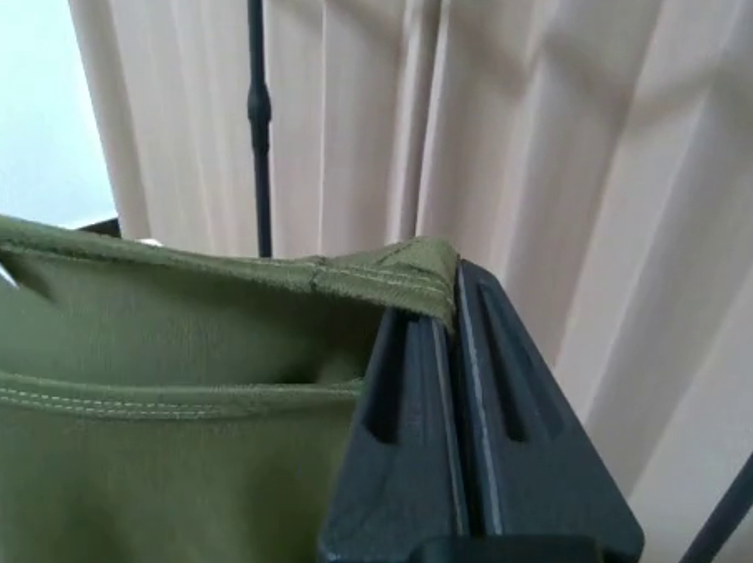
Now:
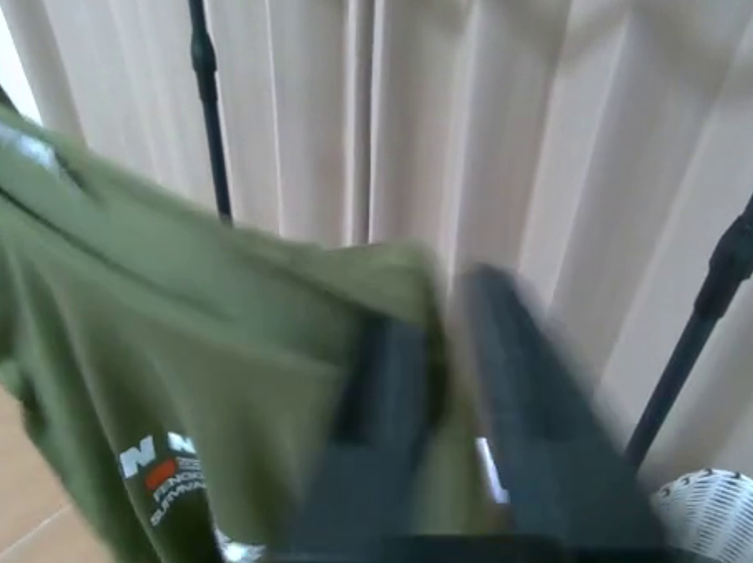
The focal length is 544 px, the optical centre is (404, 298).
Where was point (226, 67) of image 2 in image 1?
[280, 118]
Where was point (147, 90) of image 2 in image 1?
[201, 132]
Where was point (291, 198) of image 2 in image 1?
[333, 248]
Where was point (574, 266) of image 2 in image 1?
[625, 345]
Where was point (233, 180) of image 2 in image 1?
[276, 225]
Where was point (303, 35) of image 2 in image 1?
[358, 91]
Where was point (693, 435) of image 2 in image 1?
[750, 542]
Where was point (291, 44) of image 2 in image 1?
[346, 98]
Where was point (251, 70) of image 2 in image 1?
[304, 120]
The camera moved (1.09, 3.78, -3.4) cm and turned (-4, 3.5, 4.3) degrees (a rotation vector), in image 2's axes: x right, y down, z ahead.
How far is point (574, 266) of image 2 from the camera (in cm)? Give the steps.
Match in image 1: (625, 345)
Lens distortion: small
With the camera's turn undone = (625, 345) rotated by (4, -3.5, -4.3) degrees = (588, 291)
Disparity in y = 291 - 266 = 25 px
Pixels from centre = 291 - 298 = -7 px
Depth = (focal length × move down - pixels from centre × move ahead) / disparity = (544 × 3.78 - (-7) × (-3.4)) / 25 = (2056.32 - 23.8) / 25 = 2032.52 / 25 = 81.3 cm
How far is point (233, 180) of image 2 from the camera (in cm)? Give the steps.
Match in image 1: (276, 225)
Lens distortion: small
With the camera's turn undone = (276, 225) rotated by (4, -3.5, -4.3) degrees = (232, 196)
Disparity in y = 196 - 180 = 16 px
Pixels from centre = 196 - 298 = -102 px
Depth = (focal length × move down - pixels from centre × move ahead) / disparity = (544 × 3.78 - (-102) × (-3.4)) / 16 = (2056.32 - 346.8) / 16 = 1709.52 / 16 = 106.8 cm
